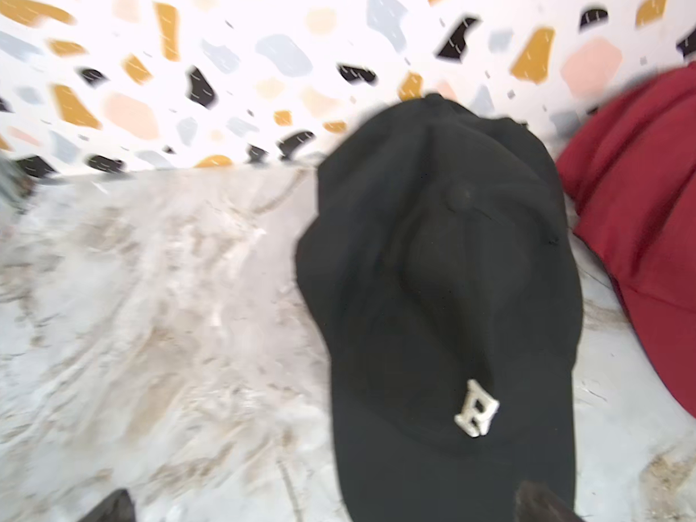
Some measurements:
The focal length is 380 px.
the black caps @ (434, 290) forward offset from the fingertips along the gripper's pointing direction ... 14.1 centimeters
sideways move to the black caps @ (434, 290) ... 6.7 centimeters to the right
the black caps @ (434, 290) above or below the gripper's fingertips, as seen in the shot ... above
